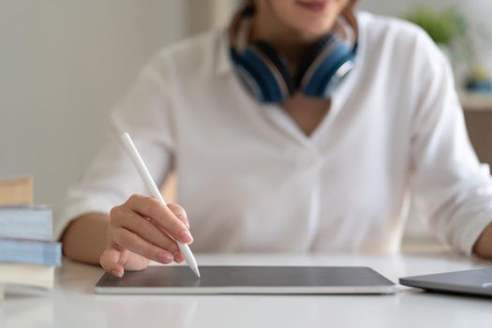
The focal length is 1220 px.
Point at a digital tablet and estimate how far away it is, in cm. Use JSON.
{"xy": [247, 280], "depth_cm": 114.1}
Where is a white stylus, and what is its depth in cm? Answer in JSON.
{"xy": [155, 194], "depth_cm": 115.2}
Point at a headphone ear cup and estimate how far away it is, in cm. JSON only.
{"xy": [263, 72], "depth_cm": 156.4}
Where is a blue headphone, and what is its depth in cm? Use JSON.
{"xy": [276, 67], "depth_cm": 157.8}
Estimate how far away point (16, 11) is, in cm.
174.2
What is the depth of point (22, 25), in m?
1.764
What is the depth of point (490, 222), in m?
1.426
